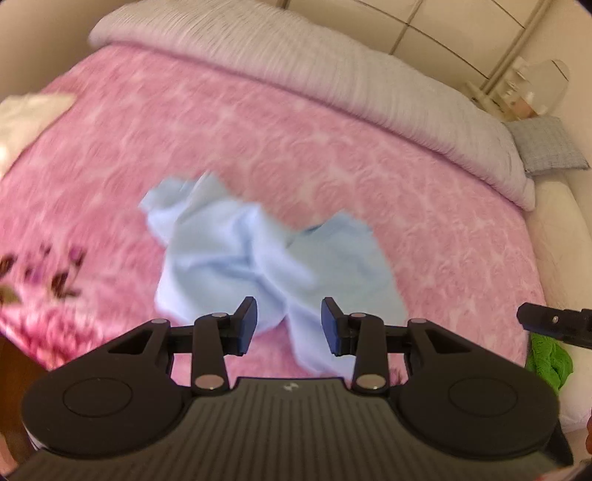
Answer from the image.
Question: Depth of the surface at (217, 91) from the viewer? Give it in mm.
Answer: The surface at (217, 91) sits about 720 millimetres away.

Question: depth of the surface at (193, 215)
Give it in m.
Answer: Estimated at 0.403 metres.

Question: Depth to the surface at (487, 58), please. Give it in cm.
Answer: Somewhere near 137.7 centimetres.

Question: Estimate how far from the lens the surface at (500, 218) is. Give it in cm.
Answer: Roughly 86.0 centimetres from the viewpoint.

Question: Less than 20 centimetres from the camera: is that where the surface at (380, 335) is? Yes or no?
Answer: yes

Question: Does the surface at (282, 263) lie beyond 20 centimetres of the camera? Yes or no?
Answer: yes

